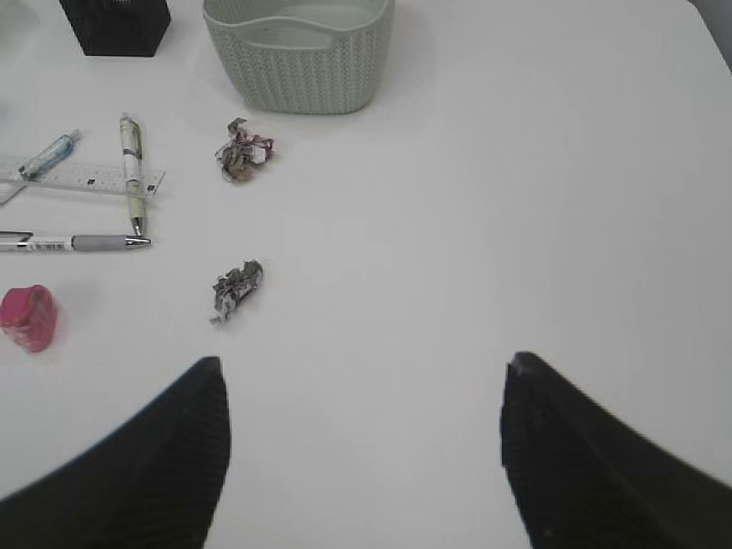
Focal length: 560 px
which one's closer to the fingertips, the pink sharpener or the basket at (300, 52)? pink sharpener
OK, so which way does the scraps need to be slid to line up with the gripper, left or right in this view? right
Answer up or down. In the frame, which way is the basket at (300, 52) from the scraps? up
